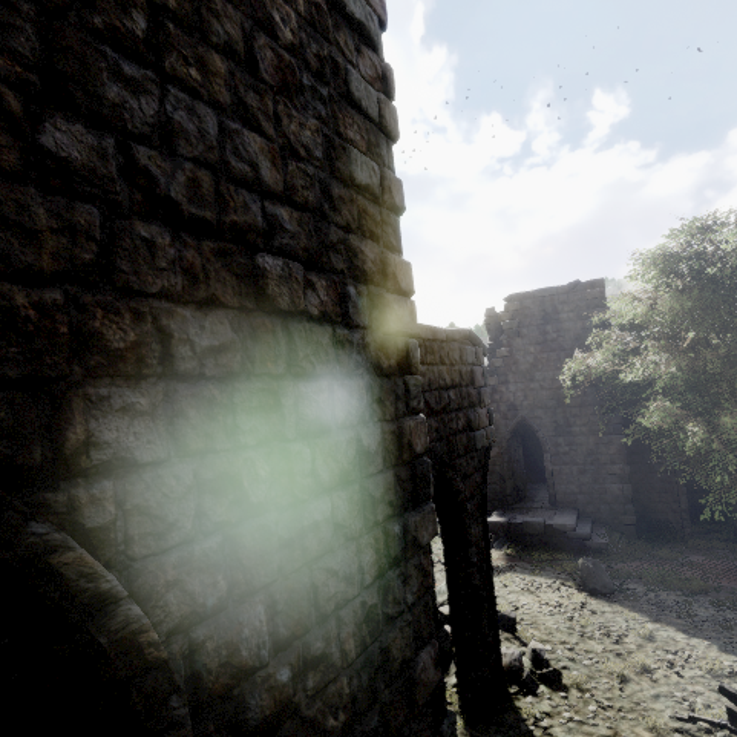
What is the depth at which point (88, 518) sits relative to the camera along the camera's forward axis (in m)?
2.09

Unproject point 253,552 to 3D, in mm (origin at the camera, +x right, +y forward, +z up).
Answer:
(-669, 2876, -1069)

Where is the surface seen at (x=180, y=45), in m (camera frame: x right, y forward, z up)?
(-1.08, 2.78, 1.86)

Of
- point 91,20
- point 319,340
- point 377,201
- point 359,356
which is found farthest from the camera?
point 377,201

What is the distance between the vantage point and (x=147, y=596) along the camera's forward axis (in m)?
2.29

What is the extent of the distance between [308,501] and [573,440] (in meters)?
20.5

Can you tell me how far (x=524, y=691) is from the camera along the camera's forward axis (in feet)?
30.4

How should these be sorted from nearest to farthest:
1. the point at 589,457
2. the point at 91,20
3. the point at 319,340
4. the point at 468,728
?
the point at 91,20 → the point at 319,340 → the point at 468,728 → the point at 589,457

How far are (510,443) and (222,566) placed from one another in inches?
857

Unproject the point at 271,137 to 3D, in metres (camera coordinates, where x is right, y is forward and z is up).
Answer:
(-0.68, 3.41, 1.63)

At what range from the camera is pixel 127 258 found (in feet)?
7.77

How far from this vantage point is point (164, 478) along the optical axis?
2.42m

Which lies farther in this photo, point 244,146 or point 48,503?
point 244,146

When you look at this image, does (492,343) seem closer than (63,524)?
No

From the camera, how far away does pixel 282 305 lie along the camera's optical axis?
10.5ft

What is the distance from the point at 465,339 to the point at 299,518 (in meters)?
7.02

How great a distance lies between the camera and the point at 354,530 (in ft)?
12.4

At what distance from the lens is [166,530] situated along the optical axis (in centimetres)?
240

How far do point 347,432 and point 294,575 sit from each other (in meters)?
1.10

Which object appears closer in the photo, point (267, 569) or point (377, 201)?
point (267, 569)

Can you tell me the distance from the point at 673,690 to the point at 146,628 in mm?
11117

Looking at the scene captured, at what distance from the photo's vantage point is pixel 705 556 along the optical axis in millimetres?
17951

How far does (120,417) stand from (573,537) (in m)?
20.4
